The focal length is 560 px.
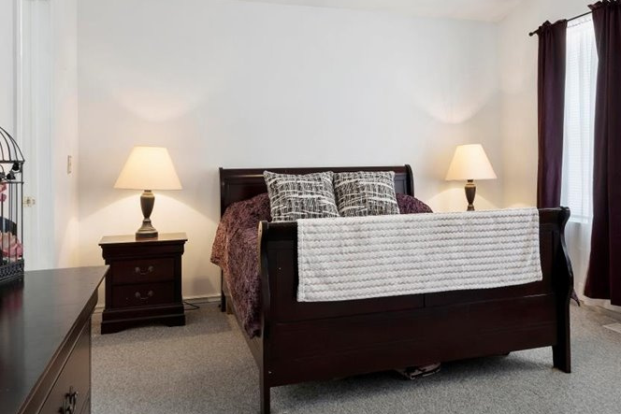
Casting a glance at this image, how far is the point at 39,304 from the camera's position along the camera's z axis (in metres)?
1.16

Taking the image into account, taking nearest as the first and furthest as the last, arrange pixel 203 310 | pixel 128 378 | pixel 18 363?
pixel 18 363, pixel 128 378, pixel 203 310

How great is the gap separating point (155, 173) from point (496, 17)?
324 centimetres

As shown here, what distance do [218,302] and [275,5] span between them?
95.2 inches

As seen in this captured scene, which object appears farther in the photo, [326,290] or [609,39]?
[609,39]

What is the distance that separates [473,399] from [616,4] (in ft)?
8.88

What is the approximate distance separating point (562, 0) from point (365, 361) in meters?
3.22

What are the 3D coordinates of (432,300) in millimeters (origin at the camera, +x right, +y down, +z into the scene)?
(575, 435, 2597)

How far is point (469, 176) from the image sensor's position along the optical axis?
14.9 ft

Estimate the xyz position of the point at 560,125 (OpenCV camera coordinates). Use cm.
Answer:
(193, -63, 406)

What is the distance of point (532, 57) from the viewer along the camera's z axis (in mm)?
4463

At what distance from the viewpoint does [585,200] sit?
390 cm

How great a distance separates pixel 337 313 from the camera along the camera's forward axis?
2.52 meters

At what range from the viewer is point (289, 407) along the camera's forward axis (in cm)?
260

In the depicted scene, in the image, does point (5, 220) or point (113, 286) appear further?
point (113, 286)

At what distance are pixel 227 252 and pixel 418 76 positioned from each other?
234 centimetres

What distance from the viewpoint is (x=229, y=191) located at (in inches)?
177

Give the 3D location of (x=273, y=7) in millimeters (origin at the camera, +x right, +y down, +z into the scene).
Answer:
(-289, -1642, 4601)

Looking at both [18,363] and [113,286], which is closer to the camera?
[18,363]

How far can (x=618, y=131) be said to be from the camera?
339 centimetres

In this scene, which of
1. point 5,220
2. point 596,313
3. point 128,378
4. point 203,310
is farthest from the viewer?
point 203,310

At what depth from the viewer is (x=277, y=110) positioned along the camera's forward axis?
465 centimetres

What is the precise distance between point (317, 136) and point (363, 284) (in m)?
2.42
